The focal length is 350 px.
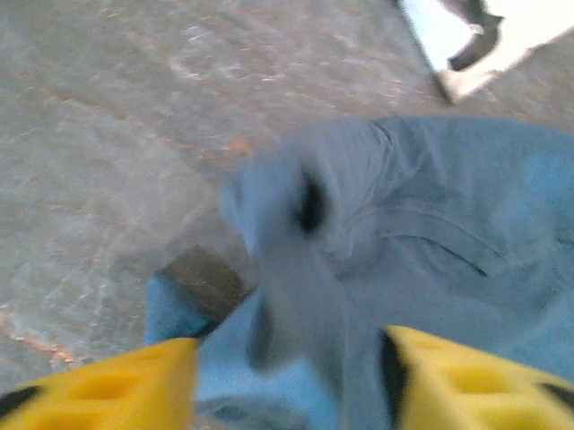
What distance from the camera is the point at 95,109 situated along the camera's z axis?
19.7cm

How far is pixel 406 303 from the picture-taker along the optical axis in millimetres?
250

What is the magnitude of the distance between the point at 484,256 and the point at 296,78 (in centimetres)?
20.0

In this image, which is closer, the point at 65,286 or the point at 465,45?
the point at 65,286

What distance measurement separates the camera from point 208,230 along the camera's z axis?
8.28 inches

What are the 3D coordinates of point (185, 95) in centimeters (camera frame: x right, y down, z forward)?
(-6.0, -7.4, 21.7)

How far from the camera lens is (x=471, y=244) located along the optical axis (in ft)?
0.90

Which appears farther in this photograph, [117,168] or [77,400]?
[117,168]

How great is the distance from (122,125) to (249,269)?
0.366ft

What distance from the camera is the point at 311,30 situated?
0.26 metres

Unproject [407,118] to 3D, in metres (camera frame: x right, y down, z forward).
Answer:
(0.096, -0.075, 0.270)

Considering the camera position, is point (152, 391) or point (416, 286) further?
point (416, 286)

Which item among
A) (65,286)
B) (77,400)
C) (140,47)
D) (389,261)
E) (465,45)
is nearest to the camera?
(77,400)

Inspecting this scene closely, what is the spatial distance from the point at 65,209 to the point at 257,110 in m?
0.13

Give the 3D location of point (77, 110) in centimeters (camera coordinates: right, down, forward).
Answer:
(-11.3, -5.8, 19.3)

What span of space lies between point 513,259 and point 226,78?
264 mm

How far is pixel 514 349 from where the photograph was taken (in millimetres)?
275

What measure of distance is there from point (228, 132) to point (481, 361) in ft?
0.62

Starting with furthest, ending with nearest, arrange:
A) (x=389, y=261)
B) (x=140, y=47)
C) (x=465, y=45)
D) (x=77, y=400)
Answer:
(x=465, y=45)
(x=389, y=261)
(x=140, y=47)
(x=77, y=400)

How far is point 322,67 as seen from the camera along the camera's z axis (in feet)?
0.84

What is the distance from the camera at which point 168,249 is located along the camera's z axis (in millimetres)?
200

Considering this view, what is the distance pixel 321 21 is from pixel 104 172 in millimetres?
190

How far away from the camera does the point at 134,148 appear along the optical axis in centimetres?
20.1
